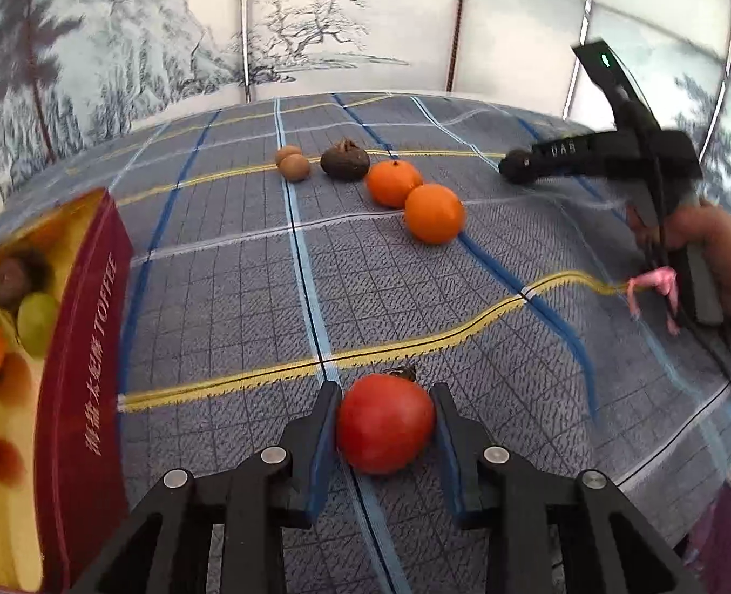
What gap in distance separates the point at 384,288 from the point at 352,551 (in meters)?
0.128

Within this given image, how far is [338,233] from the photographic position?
0.210 metres

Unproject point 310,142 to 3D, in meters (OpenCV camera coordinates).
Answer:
(-0.061, -0.167, 0.329)

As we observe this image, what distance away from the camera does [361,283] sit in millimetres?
179

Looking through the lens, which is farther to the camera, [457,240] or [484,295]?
[457,240]

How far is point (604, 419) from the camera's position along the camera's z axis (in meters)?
0.118

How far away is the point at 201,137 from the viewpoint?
1.204ft

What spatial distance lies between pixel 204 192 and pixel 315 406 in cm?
23.2

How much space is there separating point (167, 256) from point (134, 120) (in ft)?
1.991

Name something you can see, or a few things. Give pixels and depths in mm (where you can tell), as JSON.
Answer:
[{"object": "red toffee tin", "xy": [83, 372]}, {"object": "red tomato", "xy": [385, 423], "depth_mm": 96}, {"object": "green fruit", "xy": [37, 322]}, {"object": "checked cloth", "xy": [225, 319], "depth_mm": 158}]

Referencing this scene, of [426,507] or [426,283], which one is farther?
[426,283]

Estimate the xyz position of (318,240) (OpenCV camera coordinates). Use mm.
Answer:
(-29, -35, 204)

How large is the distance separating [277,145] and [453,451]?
1.120ft

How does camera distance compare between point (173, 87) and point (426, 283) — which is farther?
point (173, 87)

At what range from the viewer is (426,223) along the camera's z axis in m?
0.186

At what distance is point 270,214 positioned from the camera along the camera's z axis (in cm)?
22.6

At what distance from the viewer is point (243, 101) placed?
0.609m

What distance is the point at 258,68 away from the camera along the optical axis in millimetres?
570
